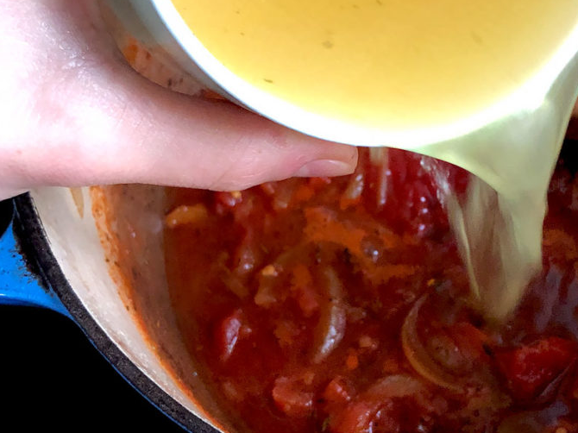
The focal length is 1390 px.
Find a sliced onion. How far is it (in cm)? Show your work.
Pixel: (329, 319)
Endpoints: (323, 360), (336, 273)
Size in pixels = √((336 - 323)² + (360 - 273)²) = 88 px
Real size ≈ 2.6 cm
Depth = focal length · real size / size in pixels = 1390 · 2.6 / 88 = 41.1 cm
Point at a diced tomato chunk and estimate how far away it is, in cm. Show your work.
Pixel: (536, 365)
Endpoints: (506, 381), (576, 344)
Size in pixels = √((576 - 506)² + (381 - 344)²) = 79 px
Real size ≈ 2.2 cm
Depth = focal length · real size / size in pixels = 1390 · 2.2 / 79 = 38.7 cm
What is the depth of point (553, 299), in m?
0.408
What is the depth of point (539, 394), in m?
0.392
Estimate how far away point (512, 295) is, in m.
0.405
